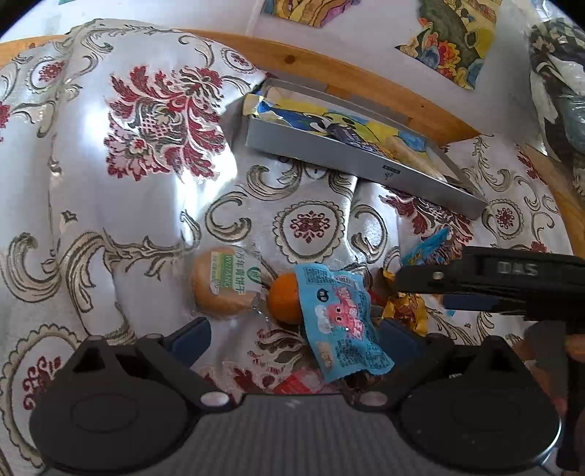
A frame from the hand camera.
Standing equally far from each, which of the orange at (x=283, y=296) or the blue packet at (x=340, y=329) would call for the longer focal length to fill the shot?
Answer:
the orange
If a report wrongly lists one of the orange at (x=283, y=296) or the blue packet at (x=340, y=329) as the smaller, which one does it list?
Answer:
the blue packet
